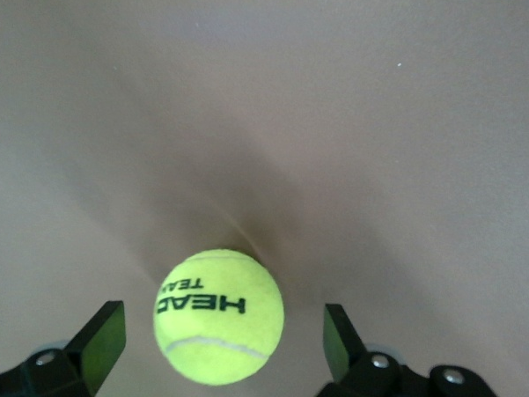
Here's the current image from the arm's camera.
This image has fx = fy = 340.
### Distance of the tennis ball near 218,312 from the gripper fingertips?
20 mm

